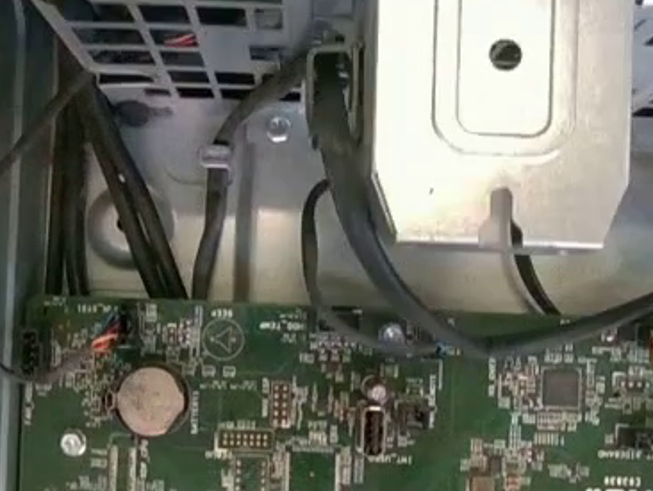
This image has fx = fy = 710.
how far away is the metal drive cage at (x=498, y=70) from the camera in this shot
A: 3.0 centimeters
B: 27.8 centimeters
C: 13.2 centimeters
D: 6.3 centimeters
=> C: 13.2 centimeters
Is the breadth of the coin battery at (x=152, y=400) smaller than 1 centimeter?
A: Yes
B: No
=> B: No
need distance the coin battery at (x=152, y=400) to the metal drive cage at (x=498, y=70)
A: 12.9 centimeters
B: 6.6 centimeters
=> A: 12.9 centimeters
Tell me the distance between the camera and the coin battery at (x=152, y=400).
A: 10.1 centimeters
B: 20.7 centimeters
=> B: 20.7 centimeters
